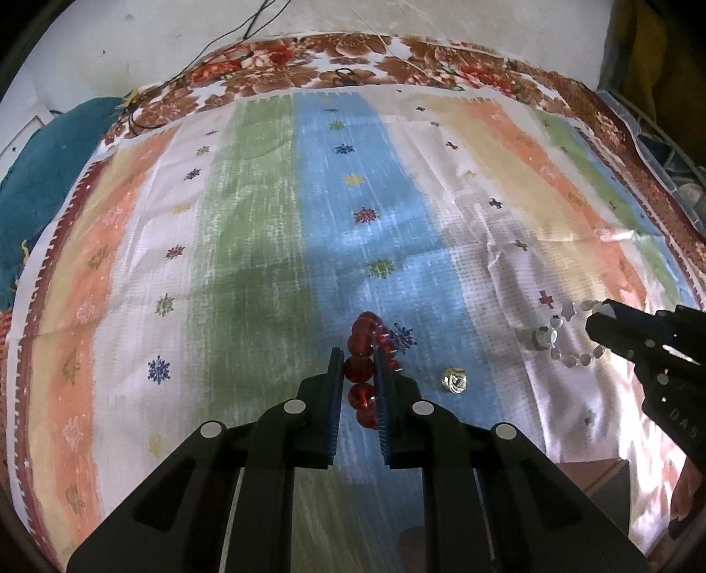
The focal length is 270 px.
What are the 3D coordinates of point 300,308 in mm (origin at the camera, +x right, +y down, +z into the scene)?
(-42, 13, 195)

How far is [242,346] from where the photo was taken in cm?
17.9

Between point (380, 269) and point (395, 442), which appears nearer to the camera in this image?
point (395, 442)

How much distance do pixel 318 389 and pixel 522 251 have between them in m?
0.23

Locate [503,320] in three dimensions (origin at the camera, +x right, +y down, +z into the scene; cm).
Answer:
(11.4, 2.3, 18.9)

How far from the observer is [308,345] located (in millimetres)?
182

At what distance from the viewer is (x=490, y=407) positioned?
159mm

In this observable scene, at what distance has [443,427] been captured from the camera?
67 mm

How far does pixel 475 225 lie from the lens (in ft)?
0.77

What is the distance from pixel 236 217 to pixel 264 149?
0.387 ft

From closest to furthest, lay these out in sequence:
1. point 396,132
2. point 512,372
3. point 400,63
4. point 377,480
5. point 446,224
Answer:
point 377,480
point 512,372
point 446,224
point 396,132
point 400,63

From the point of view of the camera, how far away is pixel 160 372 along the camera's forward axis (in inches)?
6.30

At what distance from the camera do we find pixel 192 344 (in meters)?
0.17

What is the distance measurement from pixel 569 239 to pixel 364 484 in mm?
311

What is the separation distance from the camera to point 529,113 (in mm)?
414

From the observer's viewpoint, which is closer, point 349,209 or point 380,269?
point 380,269

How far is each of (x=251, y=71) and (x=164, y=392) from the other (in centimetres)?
66.9

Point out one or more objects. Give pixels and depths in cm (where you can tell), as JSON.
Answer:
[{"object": "striped cloth", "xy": [265, 220], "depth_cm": 23.4}, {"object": "red bead bracelet", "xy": [363, 370]}, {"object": "small gold ring", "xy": [455, 380]}, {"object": "teal cloth", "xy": [43, 176]}]
